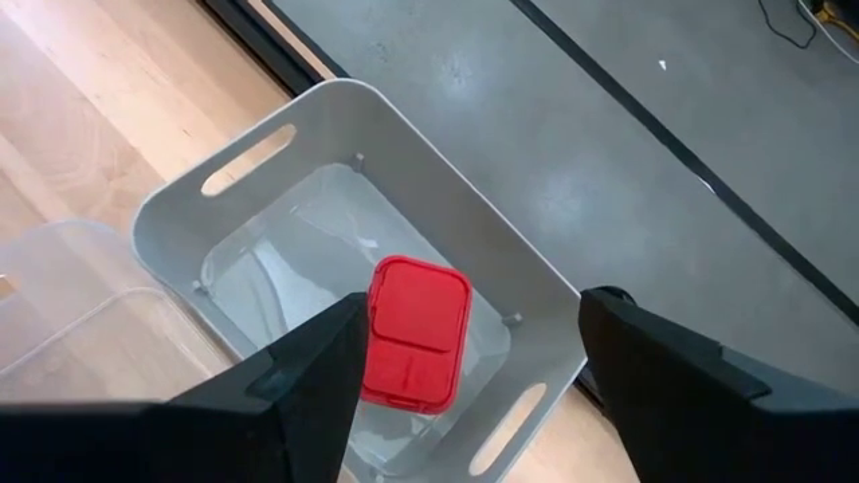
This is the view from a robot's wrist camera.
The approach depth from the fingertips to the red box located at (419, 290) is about 83 millimetres.
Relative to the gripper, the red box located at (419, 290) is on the left.
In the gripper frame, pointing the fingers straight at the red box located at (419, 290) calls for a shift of 14 millimetres to the left and 34 millimetres down.
